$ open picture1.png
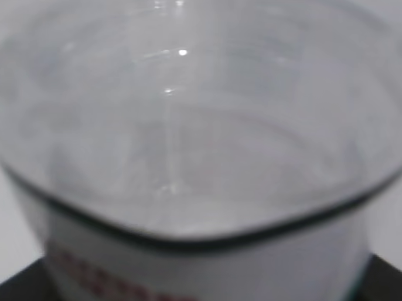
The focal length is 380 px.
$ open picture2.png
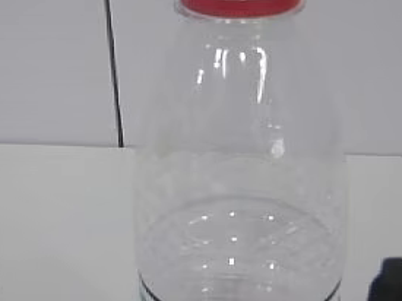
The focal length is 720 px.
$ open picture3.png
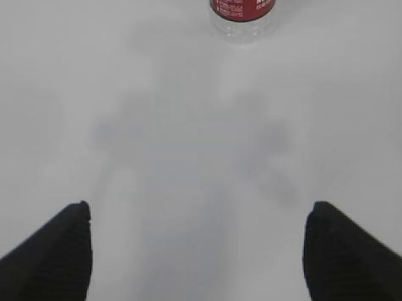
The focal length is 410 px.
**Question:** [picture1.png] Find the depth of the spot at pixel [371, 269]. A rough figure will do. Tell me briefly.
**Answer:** 3 inches or so.

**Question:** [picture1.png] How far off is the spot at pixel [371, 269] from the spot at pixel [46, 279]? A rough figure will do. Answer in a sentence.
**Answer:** It's about 3 inches.

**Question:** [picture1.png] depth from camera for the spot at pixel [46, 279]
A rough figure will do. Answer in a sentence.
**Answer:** I'd say 3 inches.

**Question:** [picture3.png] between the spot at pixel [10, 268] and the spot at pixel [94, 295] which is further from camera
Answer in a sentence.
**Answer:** The spot at pixel [94, 295] is further away.

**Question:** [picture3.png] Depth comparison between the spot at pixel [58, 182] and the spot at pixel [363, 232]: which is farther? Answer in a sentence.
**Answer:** It's the spot at pixel [58, 182].

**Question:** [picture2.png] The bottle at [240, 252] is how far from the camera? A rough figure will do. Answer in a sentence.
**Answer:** Its depth is about 8 inches.

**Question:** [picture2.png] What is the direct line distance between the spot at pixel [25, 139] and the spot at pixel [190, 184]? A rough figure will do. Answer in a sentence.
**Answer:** It's about 15 inches.

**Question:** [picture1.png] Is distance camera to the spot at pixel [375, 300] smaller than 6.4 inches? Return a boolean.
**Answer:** true

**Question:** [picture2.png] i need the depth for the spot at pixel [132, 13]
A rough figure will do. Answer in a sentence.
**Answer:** The spot at pixel [132, 13] sits about 19 inches away.

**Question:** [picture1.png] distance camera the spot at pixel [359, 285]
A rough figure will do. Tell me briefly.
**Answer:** Maybe 3 inches.

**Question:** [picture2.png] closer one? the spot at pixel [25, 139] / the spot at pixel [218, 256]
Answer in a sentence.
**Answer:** The spot at pixel [218, 256] is in front.

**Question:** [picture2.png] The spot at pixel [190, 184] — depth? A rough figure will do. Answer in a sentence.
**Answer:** Its depth is about 7 inches.

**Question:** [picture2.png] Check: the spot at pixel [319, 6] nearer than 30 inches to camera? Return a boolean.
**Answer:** true

